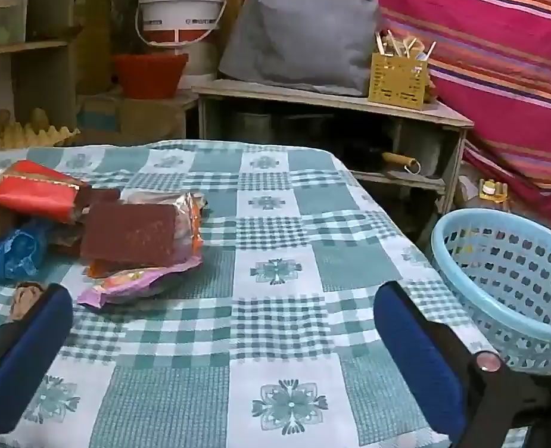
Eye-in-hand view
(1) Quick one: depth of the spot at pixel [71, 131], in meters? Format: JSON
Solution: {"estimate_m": 0.915}
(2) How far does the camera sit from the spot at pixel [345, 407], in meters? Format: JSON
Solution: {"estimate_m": 0.220}
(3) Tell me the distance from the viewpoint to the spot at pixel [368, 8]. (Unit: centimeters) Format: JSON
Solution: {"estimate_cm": 85.4}
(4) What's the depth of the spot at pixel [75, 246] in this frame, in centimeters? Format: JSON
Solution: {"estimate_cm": 32.5}
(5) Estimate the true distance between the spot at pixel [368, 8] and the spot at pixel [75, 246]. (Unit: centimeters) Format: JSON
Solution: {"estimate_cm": 92.8}
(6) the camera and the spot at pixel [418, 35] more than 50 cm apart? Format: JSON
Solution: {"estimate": true}
